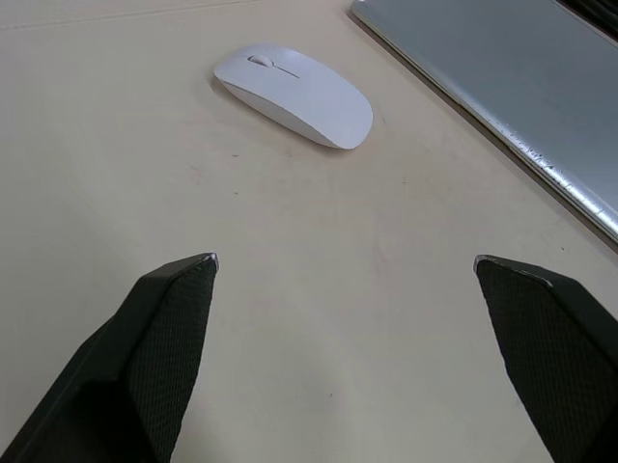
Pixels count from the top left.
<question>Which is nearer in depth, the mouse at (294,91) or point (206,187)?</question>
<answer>point (206,187)</answer>
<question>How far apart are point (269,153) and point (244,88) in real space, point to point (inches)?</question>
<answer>approx. 1.9 in</answer>
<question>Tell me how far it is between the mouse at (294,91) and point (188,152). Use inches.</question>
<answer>approx. 3.3 in</answer>
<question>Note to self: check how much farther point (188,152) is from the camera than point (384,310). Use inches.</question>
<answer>approx. 1.3 in</answer>
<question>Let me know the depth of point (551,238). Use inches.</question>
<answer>approx. 9.6 in</answer>
